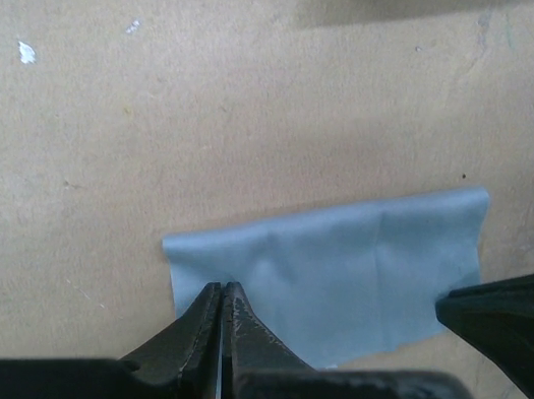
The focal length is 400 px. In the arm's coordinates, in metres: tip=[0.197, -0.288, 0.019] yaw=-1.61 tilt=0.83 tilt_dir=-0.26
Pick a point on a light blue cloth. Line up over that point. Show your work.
Light blue cloth: pixel (345, 281)
Going straight down, the gripper lands at: (220, 288)
Offset right in the picture ≈ 0.053 m
Offset up in the picture ≈ 0.001 m
Picture right, in the arm's axes = (cos(yaw), sin(yaw)) = (cos(-1.61), sin(-1.61)) = (-0.039, -0.999)
Picture up, in the arm's axes = (-sin(yaw), cos(yaw)) = (0.999, -0.039)
Move = offset right × picture right + offset up × picture up = 0.053 × (-0.039, -0.999) + 0.001 × (0.999, -0.039) = (-0.001, -0.053) m
New position = tip + move = (0.197, -0.288) + (-0.001, -0.053) = (0.196, -0.341) m
Length of the move = √((-0.001)² + (-0.053)²) = 0.053 m
Lined up before moving (within 0.02 m)? 0.053 ≥ 0.02, so no
